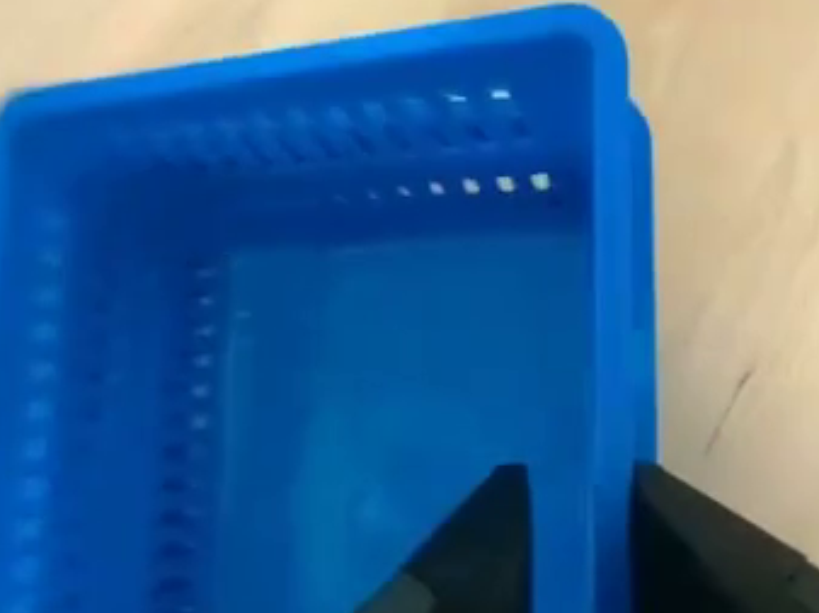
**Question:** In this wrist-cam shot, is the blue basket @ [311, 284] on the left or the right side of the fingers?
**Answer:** left

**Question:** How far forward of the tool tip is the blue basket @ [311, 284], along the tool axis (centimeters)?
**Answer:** ~8.8 cm

